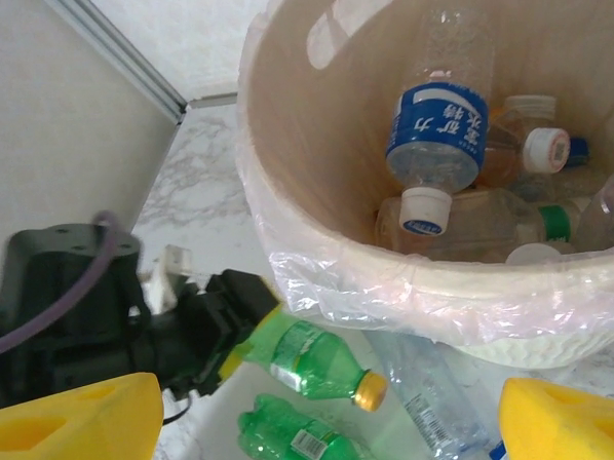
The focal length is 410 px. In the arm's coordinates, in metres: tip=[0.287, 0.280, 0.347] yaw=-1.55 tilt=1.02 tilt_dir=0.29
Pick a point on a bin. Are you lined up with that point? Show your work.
Bin: pixel (298, 147)
Where the gripper would land, going straight down: (482, 456)
Error right in the picture ≈ -0.057 m
Error up in the picture ≈ 0.165 m
Picture right, in the arm's axes = (cos(yaw), sin(yaw)) = (cos(-1.55), sin(-1.55)) = (0.021, -1.000)
Picture up, in the arm's axes = (-sin(yaw), cos(yaw)) = (1.000, 0.021)
Move = error right * picture right + error up * picture up = -0.057 * (0.021, -1.000) + 0.165 * (1.000, 0.021) = (0.164, 0.060) m
Goal = tip + move = (0.287, 0.280) + (0.164, 0.060) = (0.451, 0.340) m
Length of the move = sqrt(0.164^2 + 0.060^2) = 0.175 m
Lined up (within 0.02 m)? 0.175 >= 0.02, so no
